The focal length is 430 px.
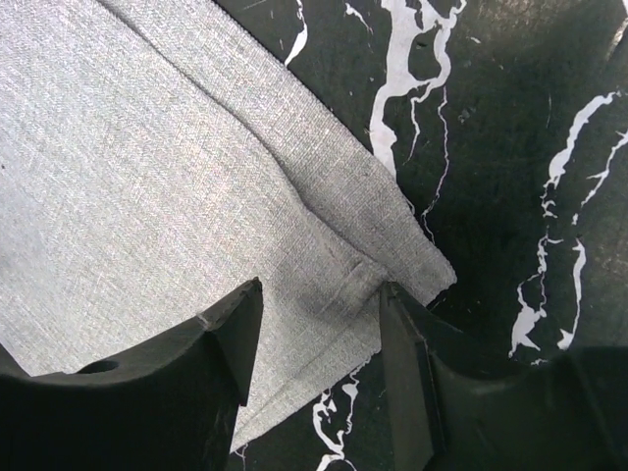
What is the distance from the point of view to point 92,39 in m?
0.18

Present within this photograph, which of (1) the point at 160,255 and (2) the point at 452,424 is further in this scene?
(1) the point at 160,255

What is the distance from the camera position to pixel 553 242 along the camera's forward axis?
121 millimetres

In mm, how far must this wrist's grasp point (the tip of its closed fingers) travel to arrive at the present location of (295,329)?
39

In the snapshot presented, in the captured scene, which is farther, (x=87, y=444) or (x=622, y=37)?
(x=622, y=37)

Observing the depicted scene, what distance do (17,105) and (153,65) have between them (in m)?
0.09

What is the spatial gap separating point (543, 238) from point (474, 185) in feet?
0.08

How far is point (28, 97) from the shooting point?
20.5cm

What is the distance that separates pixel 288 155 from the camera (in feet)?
0.50

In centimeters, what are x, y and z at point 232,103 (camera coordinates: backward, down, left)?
(-15.7, -4.8, 2.9)

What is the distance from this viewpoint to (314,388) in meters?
0.19

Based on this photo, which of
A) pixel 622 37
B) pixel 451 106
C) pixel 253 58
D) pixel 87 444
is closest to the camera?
pixel 87 444

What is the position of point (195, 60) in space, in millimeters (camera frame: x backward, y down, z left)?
(-157, -64, 43)

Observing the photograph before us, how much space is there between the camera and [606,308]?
12.0 cm

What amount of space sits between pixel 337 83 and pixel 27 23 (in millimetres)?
149

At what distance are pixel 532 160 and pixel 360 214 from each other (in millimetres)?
57

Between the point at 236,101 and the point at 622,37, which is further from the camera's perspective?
the point at 236,101

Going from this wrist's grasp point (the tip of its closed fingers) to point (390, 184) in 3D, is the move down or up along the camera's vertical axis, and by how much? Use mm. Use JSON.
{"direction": "up", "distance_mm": 36}

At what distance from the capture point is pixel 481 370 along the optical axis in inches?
2.65

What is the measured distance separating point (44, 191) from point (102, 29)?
9.7cm

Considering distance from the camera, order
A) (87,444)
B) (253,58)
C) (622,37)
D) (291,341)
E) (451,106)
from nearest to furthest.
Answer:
(87,444), (622,37), (451,106), (253,58), (291,341)

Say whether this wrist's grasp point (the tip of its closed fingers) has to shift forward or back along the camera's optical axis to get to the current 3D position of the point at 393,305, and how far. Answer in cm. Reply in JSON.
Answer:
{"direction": "back", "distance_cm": 3.5}

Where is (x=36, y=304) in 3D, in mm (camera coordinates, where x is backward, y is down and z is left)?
(-278, 44, 175)

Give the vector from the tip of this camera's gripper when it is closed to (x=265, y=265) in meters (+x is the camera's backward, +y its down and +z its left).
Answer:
(-0.027, -0.007, 0.021)

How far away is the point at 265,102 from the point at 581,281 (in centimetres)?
11.7

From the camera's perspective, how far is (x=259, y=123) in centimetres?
15.4

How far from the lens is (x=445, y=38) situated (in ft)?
0.38
